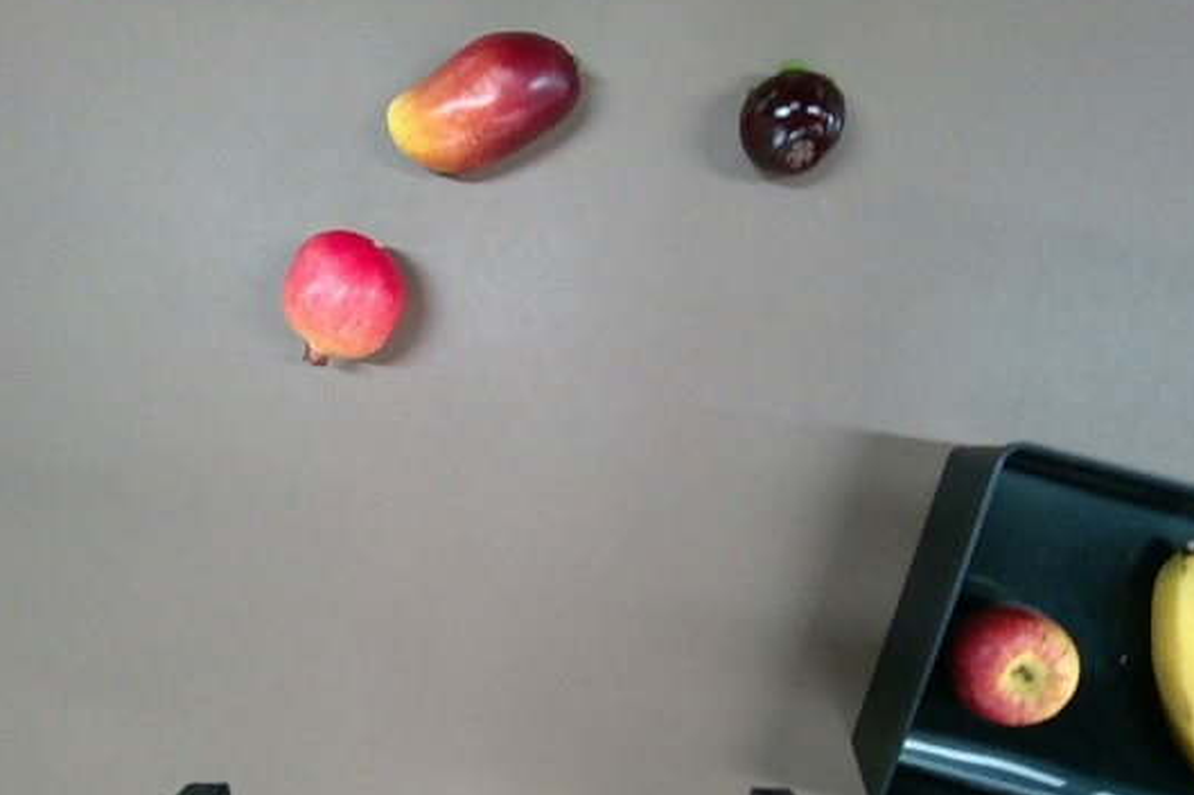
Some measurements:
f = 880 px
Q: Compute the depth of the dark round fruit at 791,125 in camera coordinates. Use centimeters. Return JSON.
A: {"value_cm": 50.4}
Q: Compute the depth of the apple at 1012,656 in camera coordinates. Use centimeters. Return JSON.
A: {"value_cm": 51.8}
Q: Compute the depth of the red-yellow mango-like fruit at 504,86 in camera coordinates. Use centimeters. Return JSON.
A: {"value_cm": 51.6}
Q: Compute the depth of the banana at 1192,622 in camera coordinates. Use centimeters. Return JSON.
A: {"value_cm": 52.3}
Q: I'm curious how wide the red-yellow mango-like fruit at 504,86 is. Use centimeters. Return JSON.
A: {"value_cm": 6.5}
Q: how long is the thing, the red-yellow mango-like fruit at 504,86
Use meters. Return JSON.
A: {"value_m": 0.116}
